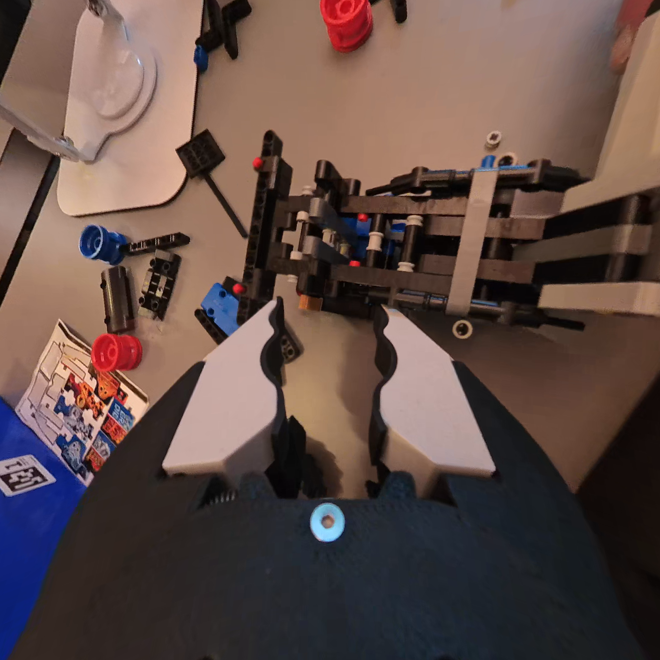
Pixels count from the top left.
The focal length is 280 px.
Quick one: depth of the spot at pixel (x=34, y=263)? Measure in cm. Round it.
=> 29
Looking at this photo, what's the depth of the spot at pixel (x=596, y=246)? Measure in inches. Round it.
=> 3
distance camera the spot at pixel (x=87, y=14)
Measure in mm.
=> 286
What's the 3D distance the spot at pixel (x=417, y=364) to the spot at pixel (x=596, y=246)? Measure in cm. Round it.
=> 6
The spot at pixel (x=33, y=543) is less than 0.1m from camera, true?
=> nope
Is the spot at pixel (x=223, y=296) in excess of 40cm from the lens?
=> nope
